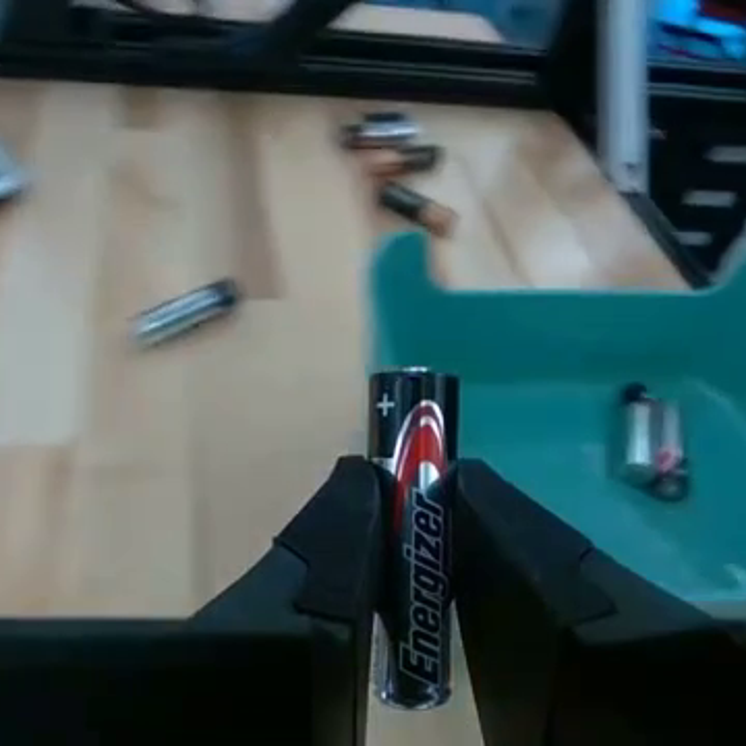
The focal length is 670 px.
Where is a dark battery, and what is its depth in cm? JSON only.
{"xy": [415, 392], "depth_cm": 9.8}
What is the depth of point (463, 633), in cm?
9.2
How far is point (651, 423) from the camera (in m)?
0.283
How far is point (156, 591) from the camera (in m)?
0.220
